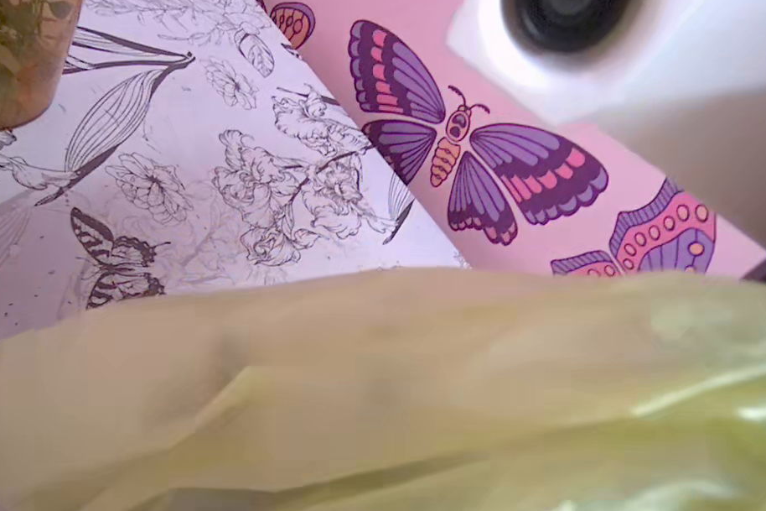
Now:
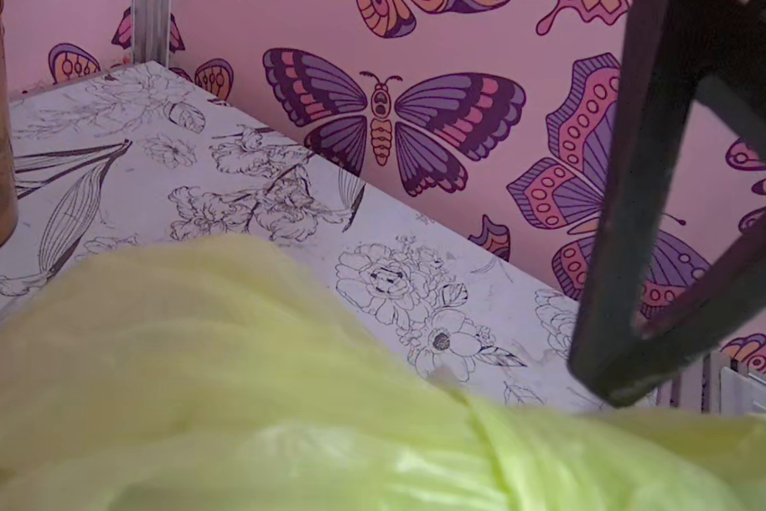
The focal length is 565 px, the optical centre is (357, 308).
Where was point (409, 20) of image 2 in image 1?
hidden
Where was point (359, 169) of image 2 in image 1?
[409, 179]
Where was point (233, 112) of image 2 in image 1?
[303, 68]
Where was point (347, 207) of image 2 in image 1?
[392, 218]
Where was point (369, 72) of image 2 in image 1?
[457, 89]
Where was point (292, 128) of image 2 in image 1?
[357, 110]
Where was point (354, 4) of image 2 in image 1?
hidden
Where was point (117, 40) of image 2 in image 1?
out of view
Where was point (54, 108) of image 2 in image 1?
out of view
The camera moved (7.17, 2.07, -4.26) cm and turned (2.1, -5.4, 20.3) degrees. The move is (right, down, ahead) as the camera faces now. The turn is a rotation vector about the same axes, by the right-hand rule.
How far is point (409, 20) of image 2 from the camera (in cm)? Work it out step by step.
In image 1: hidden, so can't triangulate
Depth by eye ≈ 60.1 cm
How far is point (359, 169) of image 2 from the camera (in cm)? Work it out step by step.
In image 1: (409, 179)
Lens distortion: small, but non-square pixels can throw off triangulation
Depth by eye ≈ 72.5 cm
